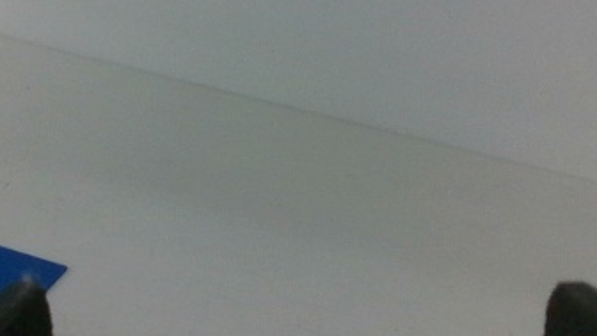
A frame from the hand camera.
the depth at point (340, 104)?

66.7 centimeters

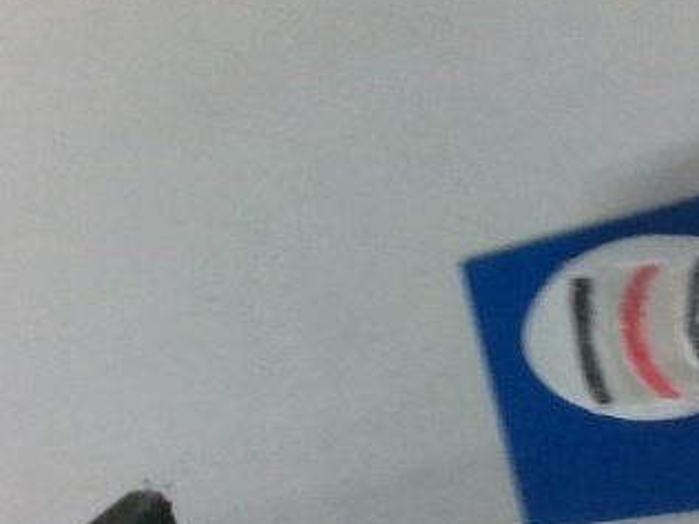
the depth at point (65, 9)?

48.5 centimeters

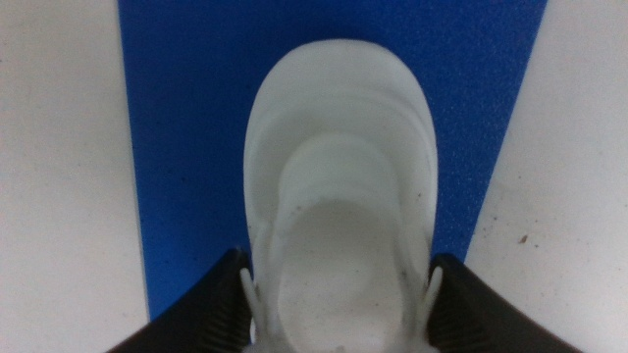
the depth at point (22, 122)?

13.9 centimeters

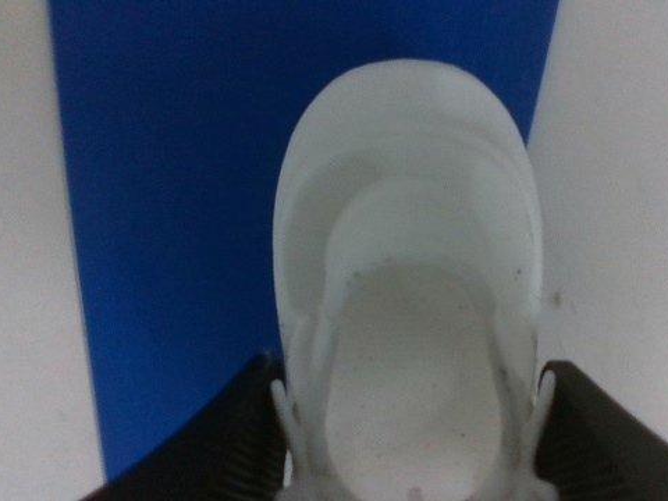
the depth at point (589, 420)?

9.2 centimeters

